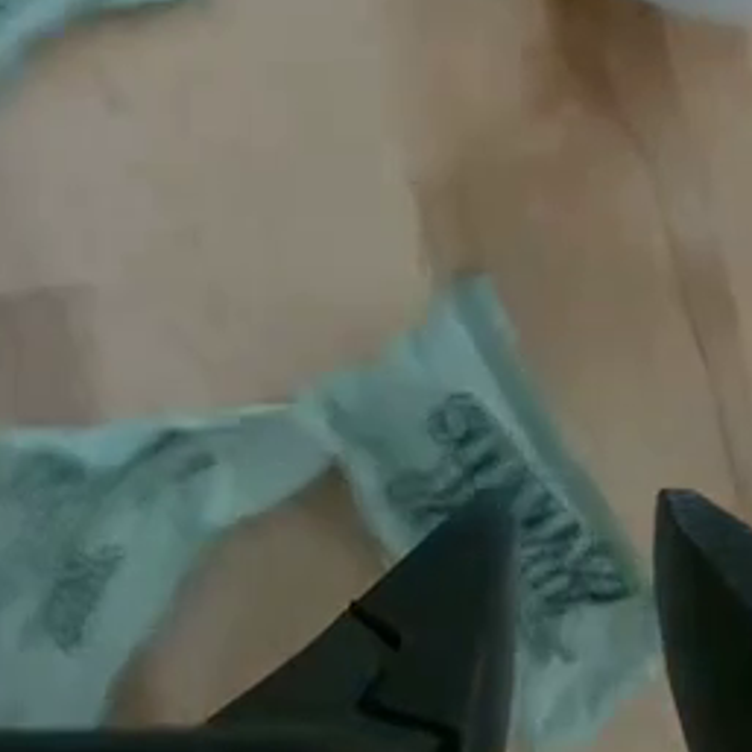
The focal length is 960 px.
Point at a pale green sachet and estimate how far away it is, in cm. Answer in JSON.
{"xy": [434, 422], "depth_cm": 12.5}
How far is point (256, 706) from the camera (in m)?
0.062
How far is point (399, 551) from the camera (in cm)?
12.3
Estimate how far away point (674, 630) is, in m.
0.104
